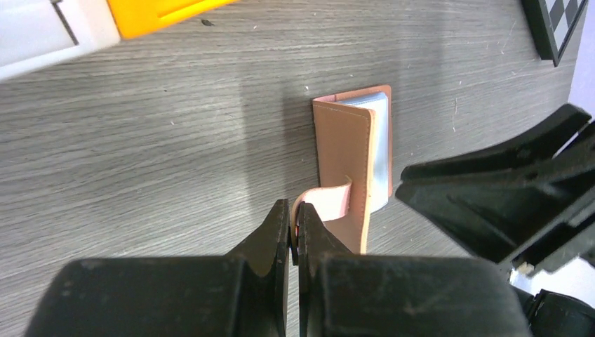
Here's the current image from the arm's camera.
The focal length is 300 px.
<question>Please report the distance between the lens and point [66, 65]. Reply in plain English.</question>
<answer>Estimated at 139 mm.</answer>
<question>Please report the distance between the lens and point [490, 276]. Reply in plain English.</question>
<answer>Estimated at 33 mm.</answer>
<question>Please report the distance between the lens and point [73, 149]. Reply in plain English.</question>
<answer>Estimated at 147 mm.</answer>
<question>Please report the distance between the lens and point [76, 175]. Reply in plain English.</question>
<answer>Estimated at 151 mm.</answer>
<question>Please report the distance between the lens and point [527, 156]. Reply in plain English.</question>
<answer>Estimated at 202 mm.</answer>
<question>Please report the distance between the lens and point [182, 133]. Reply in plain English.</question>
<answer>Estimated at 176 mm.</answer>
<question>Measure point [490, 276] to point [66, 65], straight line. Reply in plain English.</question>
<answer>Estimated: 177 mm.</answer>
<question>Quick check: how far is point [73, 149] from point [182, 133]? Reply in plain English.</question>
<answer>About 53 mm, straight-line.</answer>
